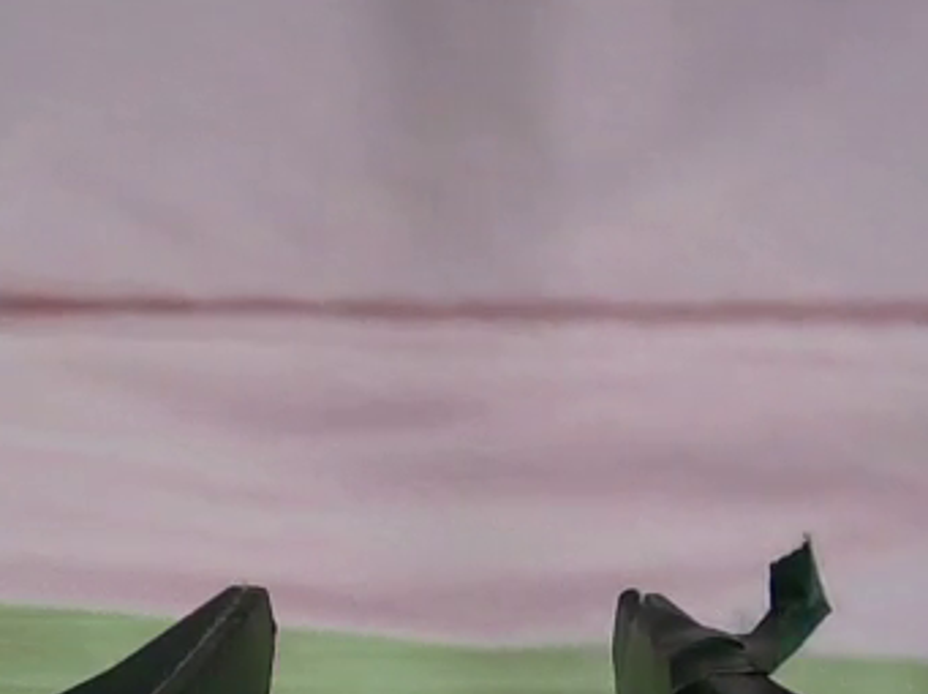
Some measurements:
Prompt: Ignoring left-right and up-down, how far ahead of the fingers along the gripper's pointing direction is the salmon-pink soft cloth t-shirt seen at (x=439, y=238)?
Response: 0.117 m

